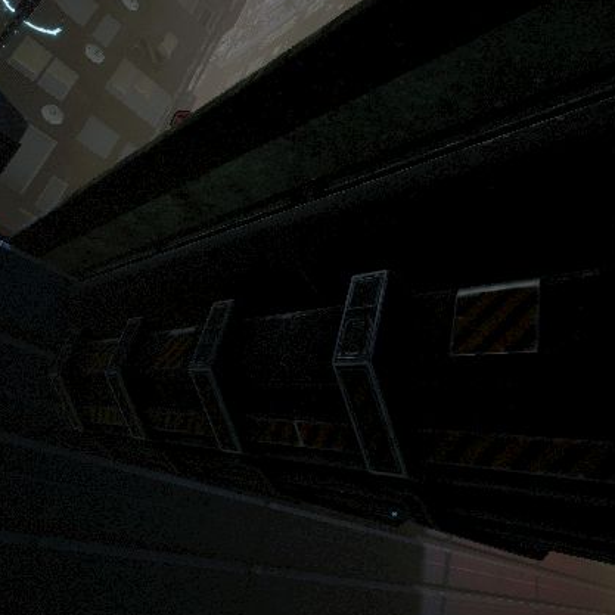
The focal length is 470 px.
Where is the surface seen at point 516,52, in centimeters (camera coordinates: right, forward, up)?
(101, 213, 122)

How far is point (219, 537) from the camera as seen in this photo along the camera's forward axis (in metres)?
7.15

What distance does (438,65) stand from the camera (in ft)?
7.47

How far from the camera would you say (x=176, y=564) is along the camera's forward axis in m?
6.65

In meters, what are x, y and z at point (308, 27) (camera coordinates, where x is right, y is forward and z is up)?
(0.22, 35.78, 21.96)

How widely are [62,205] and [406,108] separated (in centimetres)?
349

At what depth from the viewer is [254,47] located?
40879 millimetres

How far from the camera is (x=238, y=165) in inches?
136

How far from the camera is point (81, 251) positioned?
5777mm

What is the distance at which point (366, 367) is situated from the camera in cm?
229

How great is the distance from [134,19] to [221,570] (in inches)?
753

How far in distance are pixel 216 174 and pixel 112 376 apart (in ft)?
6.45

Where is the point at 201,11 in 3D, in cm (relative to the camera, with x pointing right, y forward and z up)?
(-498, 2216, 1418)

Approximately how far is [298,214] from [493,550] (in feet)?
44.4

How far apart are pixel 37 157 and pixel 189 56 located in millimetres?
9583

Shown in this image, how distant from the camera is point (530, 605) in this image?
14603mm

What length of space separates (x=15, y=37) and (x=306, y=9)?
91.6 feet

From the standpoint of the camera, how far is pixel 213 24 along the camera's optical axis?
2215 cm
